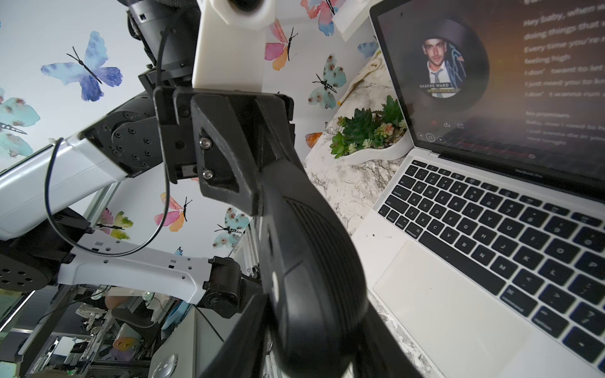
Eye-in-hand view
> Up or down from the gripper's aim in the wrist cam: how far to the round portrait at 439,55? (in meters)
Go 0.105 m up.
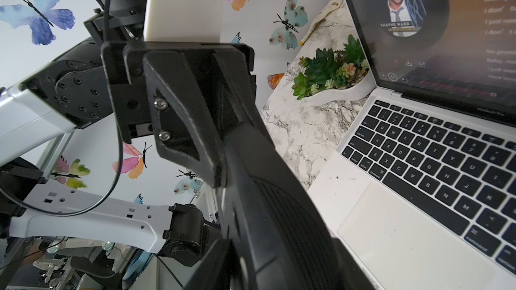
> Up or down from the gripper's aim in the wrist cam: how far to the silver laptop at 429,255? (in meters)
Go 0.117 m down.
